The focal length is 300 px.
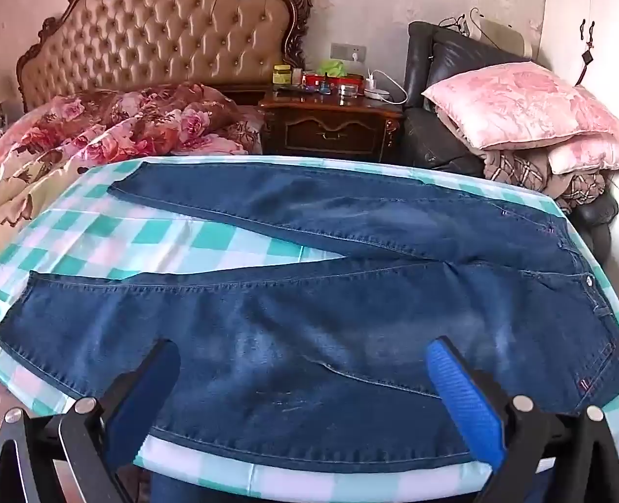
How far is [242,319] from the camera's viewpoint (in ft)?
1.015

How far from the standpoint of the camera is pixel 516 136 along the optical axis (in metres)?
0.660

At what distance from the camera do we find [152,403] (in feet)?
0.262

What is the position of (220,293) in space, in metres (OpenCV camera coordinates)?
(-0.103, 0.048, 0.337)

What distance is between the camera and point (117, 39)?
1.128 metres

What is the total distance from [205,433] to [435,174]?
62.5 centimetres

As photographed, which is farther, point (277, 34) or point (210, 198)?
point (277, 34)

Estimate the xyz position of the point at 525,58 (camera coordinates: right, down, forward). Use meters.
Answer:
(1.001, -0.899, 0.902)

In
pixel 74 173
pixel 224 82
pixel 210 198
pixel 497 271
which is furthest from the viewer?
pixel 224 82

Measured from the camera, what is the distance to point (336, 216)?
44.6cm

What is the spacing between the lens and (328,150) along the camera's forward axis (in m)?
1.184

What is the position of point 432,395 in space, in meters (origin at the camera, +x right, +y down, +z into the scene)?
(0.118, 0.136, 0.246)

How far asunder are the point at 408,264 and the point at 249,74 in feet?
4.517

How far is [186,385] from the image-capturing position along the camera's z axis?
25.0 centimetres

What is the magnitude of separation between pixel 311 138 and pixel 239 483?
1.165m

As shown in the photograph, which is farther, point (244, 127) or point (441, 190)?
point (244, 127)

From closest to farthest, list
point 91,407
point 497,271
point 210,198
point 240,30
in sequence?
point 91,407 < point 497,271 < point 210,198 < point 240,30

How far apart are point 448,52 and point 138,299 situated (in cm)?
138.2

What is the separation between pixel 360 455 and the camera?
205 millimetres

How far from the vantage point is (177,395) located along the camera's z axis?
0.240m

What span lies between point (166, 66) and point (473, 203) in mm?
1609

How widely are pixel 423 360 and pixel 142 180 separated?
59.9 centimetres

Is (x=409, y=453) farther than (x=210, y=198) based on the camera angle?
No
